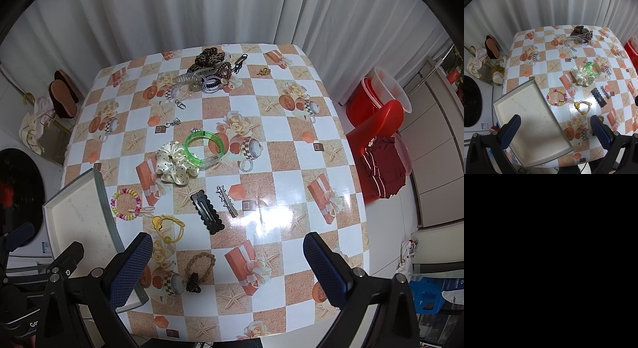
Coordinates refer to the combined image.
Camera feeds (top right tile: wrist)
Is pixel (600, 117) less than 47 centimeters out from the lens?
Yes.
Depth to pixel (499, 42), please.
58.8 centimeters.
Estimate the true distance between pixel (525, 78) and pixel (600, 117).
30.6 centimeters.
